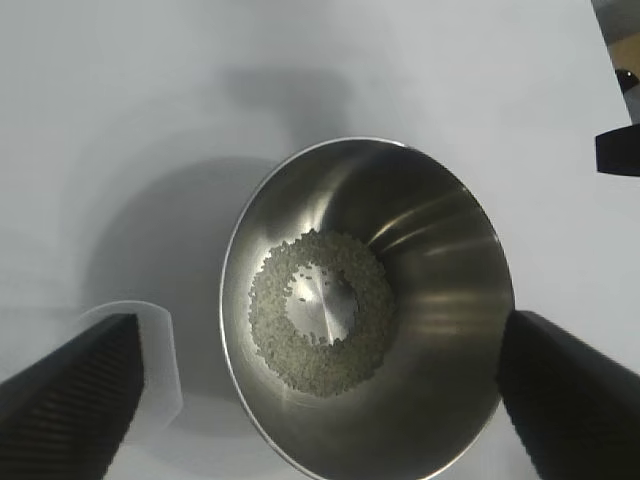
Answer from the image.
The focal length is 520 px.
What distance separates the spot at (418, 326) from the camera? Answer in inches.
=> Approx. 15.5 inches
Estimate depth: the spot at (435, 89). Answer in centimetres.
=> Approx. 50.6 centimetres
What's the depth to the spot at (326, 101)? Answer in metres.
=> Approx. 0.442 metres
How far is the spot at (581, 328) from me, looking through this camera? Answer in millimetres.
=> Approx. 526 millimetres
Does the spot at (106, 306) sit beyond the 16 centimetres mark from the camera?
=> Yes
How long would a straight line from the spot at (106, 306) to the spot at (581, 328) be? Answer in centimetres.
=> Approx. 44.6 centimetres
